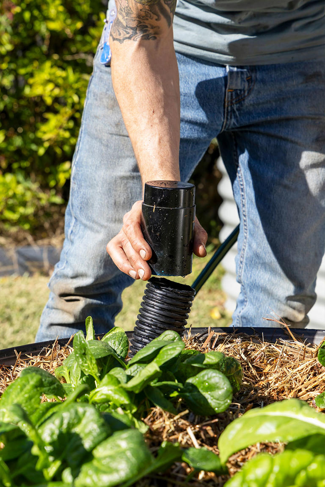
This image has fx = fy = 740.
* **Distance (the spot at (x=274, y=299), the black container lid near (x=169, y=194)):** 0.65m
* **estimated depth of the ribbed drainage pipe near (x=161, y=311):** 1.14m
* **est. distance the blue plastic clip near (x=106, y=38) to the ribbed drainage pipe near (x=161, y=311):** 0.70m
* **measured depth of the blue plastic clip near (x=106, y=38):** 1.57m
